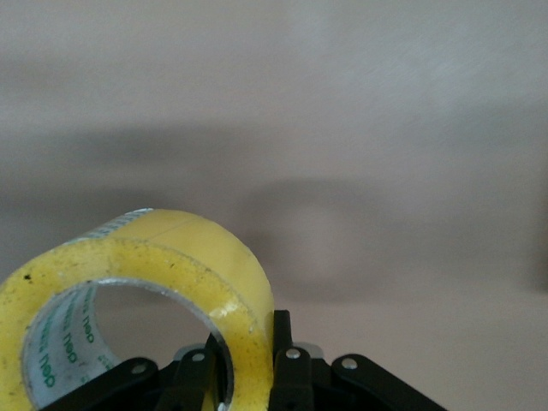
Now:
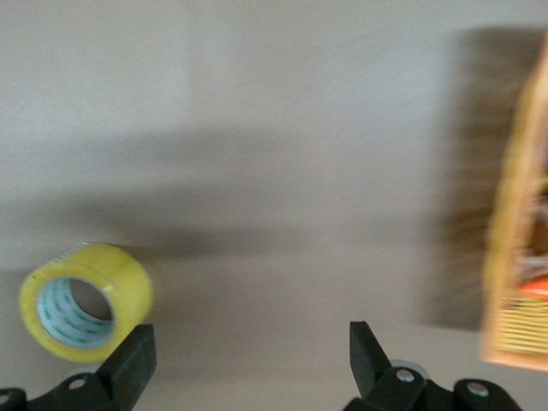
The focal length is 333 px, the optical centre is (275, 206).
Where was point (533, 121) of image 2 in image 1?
out of view
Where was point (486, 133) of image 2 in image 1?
out of view
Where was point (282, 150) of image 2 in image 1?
[390, 70]
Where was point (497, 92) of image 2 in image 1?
out of view
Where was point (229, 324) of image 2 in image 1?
[306, 289]
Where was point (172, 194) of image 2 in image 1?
[247, 127]
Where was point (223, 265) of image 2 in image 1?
[305, 217]
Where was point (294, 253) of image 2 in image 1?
[392, 202]
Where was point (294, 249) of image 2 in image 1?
[394, 196]
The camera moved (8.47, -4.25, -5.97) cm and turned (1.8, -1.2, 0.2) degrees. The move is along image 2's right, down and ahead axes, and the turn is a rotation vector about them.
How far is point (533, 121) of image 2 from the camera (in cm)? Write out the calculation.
Match in image 1: out of view, so can't triangulate
Depth by eye ≈ 22.2 cm
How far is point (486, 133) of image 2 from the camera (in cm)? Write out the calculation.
Match in image 1: out of view, so can't triangulate
Depth by eye ≈ 28.8 cm
